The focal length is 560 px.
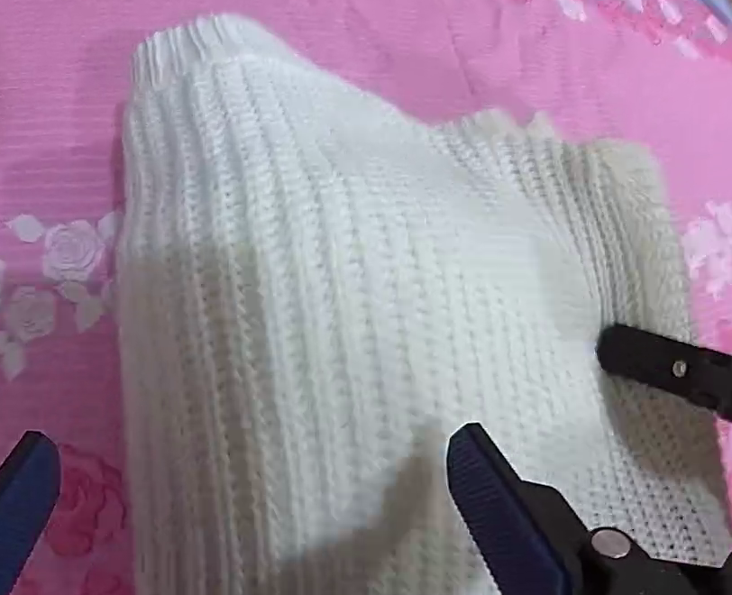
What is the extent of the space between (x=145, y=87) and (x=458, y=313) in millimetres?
122

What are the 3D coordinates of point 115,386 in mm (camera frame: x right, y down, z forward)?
(-85, 31, 176)

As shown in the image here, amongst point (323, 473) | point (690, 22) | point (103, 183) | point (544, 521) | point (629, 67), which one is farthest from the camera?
point (690, 22)

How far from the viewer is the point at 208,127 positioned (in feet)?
0.50

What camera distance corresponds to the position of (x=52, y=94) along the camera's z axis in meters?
0.20

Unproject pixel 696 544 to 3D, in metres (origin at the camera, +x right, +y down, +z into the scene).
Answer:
(0.131, 0.092, 0.171)

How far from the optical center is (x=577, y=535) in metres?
0.08

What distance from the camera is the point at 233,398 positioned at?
4.94 inches

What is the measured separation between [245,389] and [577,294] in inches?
5.12

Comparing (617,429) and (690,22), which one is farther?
(690,22)

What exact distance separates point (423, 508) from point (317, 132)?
109 mm

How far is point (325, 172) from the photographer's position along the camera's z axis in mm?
149

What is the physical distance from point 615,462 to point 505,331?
7.4 centimetres

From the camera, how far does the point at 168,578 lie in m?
0.12

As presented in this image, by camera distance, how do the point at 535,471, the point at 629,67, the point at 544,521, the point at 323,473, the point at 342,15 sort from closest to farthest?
1. the point at 544,521
2. the point at 323,473
3. the point at 535,471
4. the point at 342,15
5. the point at 629,67

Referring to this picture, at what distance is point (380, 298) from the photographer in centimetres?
13.9

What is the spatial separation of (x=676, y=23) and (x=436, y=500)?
0.57 m

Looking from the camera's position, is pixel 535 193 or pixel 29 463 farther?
pixel 535 193

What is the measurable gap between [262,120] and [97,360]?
0.326ft

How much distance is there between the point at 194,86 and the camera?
6.26 inches

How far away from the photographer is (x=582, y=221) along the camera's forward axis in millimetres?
209

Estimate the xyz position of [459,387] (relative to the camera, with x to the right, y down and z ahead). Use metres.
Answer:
(0.025, 0.023, 0.144)

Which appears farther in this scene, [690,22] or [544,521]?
[690,22]
